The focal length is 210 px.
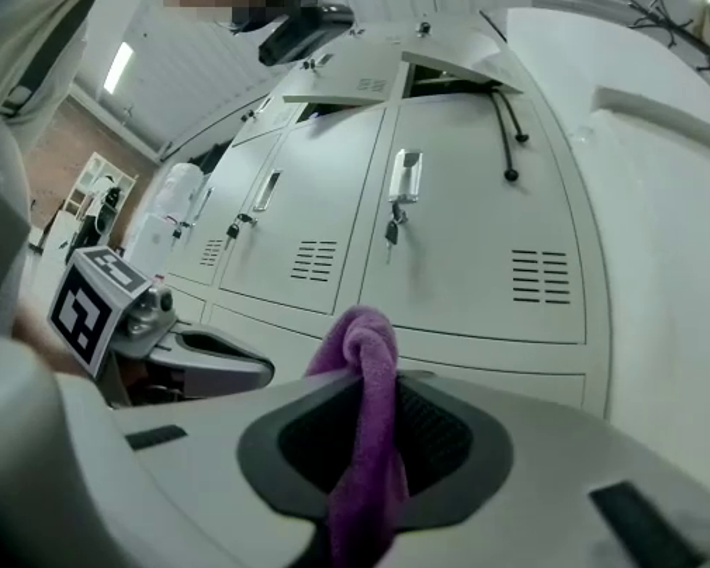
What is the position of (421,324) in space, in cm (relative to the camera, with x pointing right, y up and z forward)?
(7.1, -4.4, 22.2)

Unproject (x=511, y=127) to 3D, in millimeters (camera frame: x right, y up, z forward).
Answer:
(243, 247, 230)

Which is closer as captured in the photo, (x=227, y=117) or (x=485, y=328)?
(x=485, y=328)

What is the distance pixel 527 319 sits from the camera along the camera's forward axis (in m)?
0.176

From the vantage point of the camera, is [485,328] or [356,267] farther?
[356,267]

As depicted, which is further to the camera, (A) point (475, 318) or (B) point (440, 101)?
(B) point (440, 101)

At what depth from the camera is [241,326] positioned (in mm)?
327

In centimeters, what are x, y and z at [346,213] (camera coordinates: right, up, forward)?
(-1.4, 10.5, 30.4)

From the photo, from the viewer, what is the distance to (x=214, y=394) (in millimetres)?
153

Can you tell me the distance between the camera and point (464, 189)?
9.44 inches

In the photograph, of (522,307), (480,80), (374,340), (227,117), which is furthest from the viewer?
(227,117)

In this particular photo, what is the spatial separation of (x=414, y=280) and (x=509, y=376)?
0.144 metres

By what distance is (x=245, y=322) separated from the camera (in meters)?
0.326

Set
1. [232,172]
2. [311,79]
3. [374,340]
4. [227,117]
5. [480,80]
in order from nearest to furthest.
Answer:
[374,340], [480,80], [311,79], [232,172], [227,117]

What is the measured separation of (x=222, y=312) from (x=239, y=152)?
1.604ft

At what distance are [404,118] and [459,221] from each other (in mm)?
248

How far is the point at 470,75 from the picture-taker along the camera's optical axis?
24.5 centimetres

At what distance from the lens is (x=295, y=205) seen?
0.353 m

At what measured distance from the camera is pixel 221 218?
453 mm

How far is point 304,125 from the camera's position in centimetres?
43.6

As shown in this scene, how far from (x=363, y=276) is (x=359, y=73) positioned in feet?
1.721

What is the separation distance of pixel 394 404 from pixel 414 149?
340 mm

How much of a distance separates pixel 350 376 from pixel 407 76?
0.613 metres
